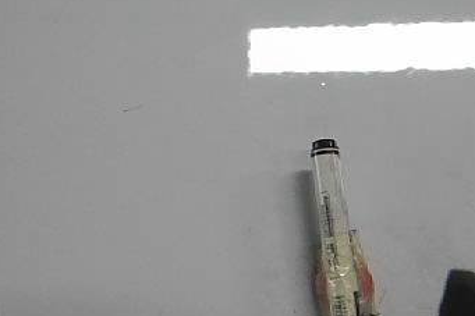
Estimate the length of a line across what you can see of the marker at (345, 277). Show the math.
True size ≈ 2.9 cm
Edge pixels: (316, 283), (371, 273)
Apparent size = √((371 - 316)² + (283 - 273)²) = 56 px
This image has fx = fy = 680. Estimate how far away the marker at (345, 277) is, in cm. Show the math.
Depth = focal length · true size / apparent size = 680 · 2.9 / 56 = 35.2 cm
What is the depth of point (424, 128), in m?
0.396
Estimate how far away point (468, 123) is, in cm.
39.7
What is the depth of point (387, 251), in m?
0.373
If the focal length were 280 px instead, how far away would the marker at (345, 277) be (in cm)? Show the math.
Depth = focal length · true size / apparent size = 280 · 2.9 / 56 = 14.5 cm
